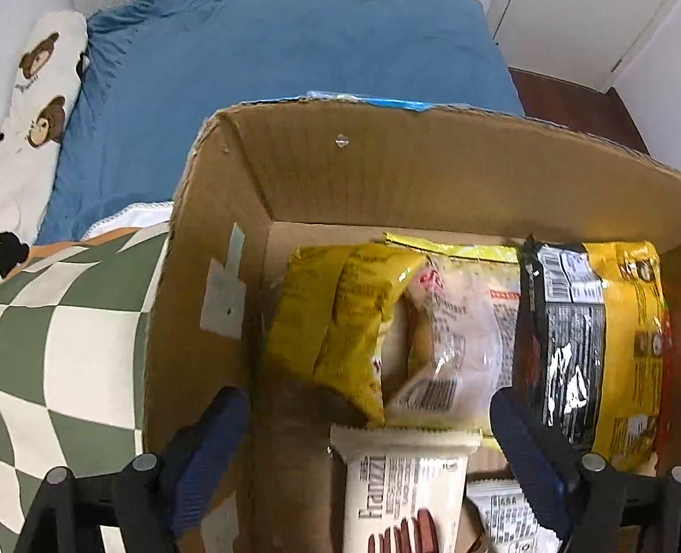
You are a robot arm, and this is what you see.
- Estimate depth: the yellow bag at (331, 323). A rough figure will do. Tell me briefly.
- Roughly 15 cm from the viewpoint.
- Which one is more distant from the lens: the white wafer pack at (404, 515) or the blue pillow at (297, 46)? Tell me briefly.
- That would be the blue pillow.
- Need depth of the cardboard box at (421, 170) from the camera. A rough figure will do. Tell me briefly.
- Its depth is about 15 cm.
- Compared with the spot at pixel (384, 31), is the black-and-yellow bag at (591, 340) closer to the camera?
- Yep.
